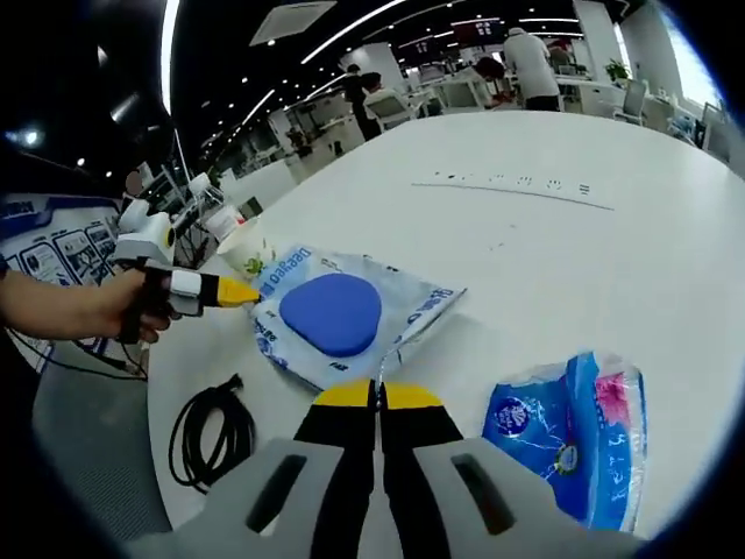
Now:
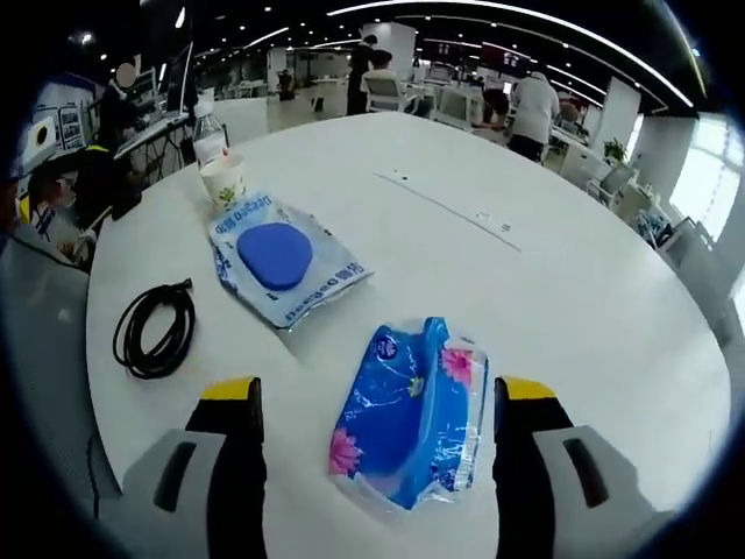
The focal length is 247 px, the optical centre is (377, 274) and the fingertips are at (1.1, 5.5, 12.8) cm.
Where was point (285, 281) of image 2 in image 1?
[354, 343]
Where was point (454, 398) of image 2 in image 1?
[617, 452]
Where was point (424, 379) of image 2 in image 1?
[577, 446]
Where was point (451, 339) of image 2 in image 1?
[600, 372]
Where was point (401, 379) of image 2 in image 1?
[547, 453]
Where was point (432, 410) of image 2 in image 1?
[597, 482]
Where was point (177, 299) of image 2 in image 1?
[224, 399]
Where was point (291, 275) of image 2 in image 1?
[360, 334]
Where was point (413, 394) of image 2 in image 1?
[564, 470]
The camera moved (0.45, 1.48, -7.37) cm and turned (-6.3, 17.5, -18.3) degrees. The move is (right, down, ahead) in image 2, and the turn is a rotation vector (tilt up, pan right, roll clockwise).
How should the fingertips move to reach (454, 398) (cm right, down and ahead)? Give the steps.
Match in image 1: (617, 452)
Lens distortion: too large to triangulate
Depth by eye ≈ 15.5 cm
Right of the camera ≈ 5.6 cm
Down from the camera ≈ 9.0 cm
Offset = (right, down, depth) - fingertips = (5.6, 9.0, 15.5) - (1.1, 5.5, 12.8) = (4.5, 3.5, 2.7) cm
Between the fingers? no
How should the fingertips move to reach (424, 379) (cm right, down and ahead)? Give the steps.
Match in image 1: (577, 446)
Lens distortion: too large to triangulate
Depth by eye ≈ 16.0 cm
Right of the camera ≈ 3.3 cm
Down from the camera ≈ 7.4 cm
Offset = (right, down, depth) - fingertips = (3.3, 7.4, 16.0) - (1.1, 5.5, 12.8) = (2.2, 1.9, 3.2) cm
Between the fingers? no
